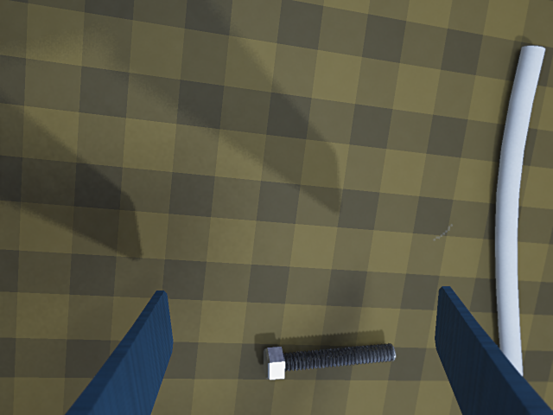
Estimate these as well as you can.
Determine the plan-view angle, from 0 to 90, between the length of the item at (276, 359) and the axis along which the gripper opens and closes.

2°

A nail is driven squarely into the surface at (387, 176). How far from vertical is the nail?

0°

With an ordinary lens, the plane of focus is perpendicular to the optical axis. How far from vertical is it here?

75°

